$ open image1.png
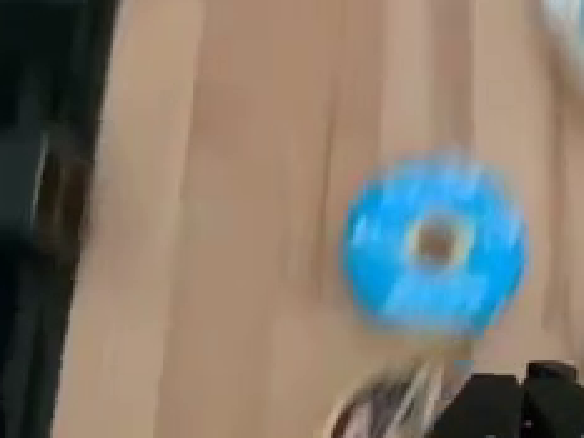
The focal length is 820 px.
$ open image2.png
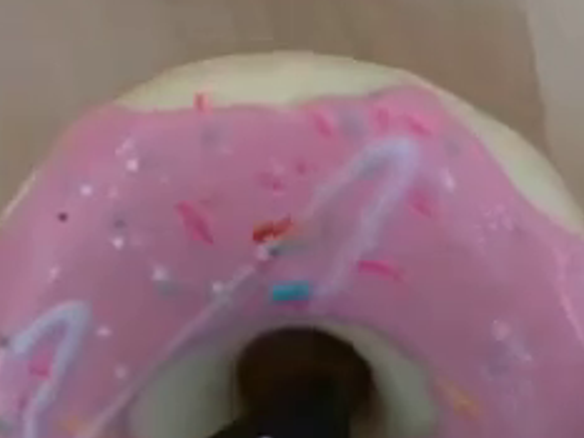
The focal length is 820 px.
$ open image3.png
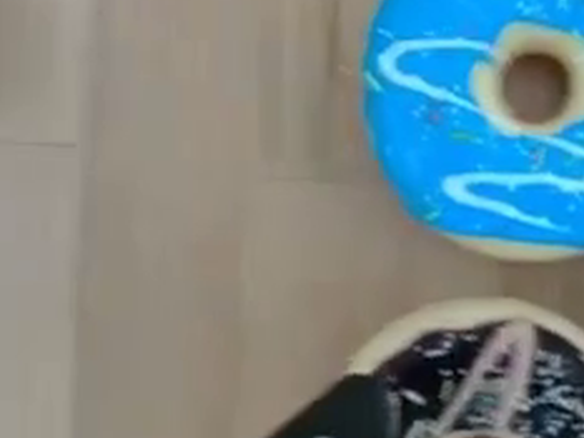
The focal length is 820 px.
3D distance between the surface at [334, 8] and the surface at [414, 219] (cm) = 6.3
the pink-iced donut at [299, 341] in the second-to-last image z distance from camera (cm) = 10.1
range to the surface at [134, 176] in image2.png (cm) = 9.4
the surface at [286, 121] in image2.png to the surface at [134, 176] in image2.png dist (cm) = 1.8
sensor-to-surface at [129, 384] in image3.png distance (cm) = 23.5
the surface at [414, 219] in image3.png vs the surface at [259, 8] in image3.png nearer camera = surface at [414, 219] in image3.png
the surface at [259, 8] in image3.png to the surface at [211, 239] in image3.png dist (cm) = 6.3
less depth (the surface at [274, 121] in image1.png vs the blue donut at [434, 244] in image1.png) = blue donut at [434, 244] in image1.png
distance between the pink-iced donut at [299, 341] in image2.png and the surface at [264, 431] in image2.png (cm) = 2.0
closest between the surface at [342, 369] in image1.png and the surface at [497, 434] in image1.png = surface at [497, 434] in image1.png
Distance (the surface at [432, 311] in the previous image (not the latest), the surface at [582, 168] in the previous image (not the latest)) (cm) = 3.9
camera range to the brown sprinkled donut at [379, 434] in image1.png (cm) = 33.1
